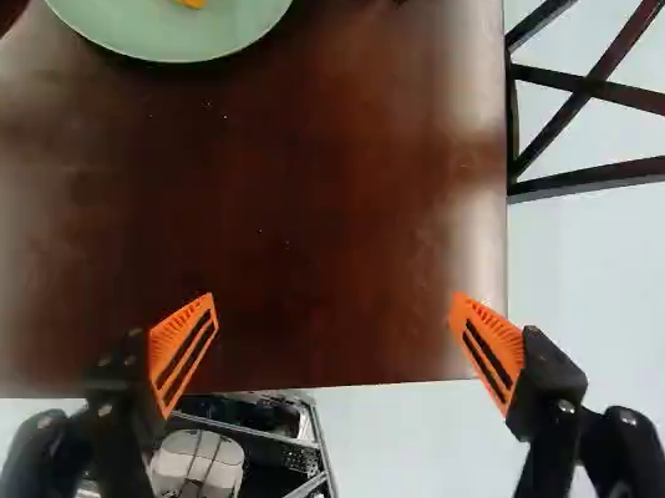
Q1. What's the depth of the table located at column 258, row 204 in this frame? (in centimeters)
A1. Looks like 29.6 cm.

Q2. From the viewpoint of this shot, is the green plate located at column 248, row 25 under 60 cm away? (Y/N)
A2. Y.

Q3. Let me know the depth of the spot at column 430, row 436. (in centimeters)
A3. 108.4 cm.

Q4. Which would the camera see as farther away: the spot at column 589, row 452 or the spot at column 40, row 56?
A4. I'd go with the spot at column 40, row 56.

Q5. what is distance of the spot at column 23, row 489 to the camera
(in centimeters)
A5. About 8.1 cm from the camera.

Q6. Tell me the distance from the camera to the spot at column 476, row 36. (in centimeters)
A6. Close to 34.5 cm.

Q7. distance camera the spot at column 279, row 97
(in centimeters)
A7. The depth is 30.3 cm.

Q8. What distance separates the spot at column 269, row 146 from the camera? (in centimeters)
A8. 30.0 cm.

